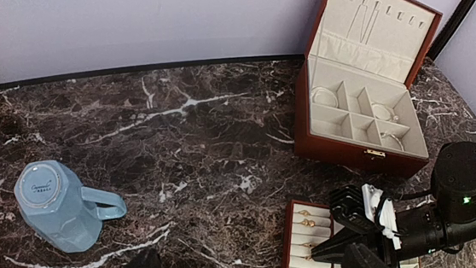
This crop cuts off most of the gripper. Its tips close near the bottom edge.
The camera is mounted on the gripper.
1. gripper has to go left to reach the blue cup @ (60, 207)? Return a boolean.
True
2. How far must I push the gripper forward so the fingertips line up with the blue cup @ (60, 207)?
Still 10.2 cm.
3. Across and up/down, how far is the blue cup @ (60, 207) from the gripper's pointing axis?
Move the gripper 17.6 cm to the left and 8.7 cm down.
